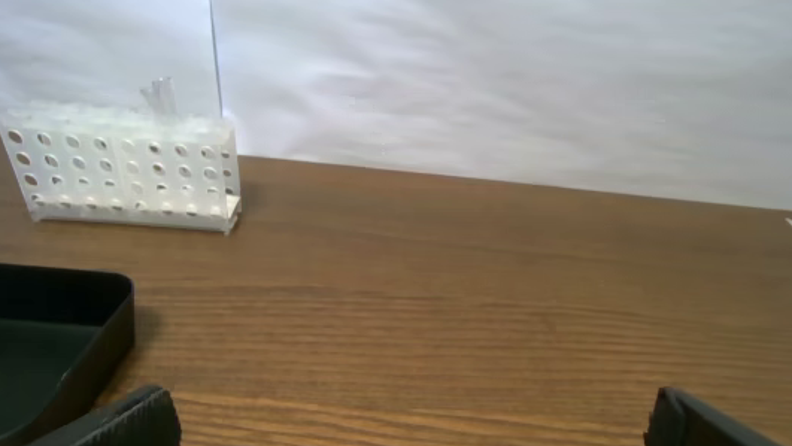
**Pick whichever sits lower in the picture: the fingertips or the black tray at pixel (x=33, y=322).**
the fingertips

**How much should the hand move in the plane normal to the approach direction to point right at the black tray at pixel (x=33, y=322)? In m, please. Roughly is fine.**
left by 0.27m / down by 0.12m

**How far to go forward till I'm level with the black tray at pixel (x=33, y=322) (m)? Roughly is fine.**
about 0.20m

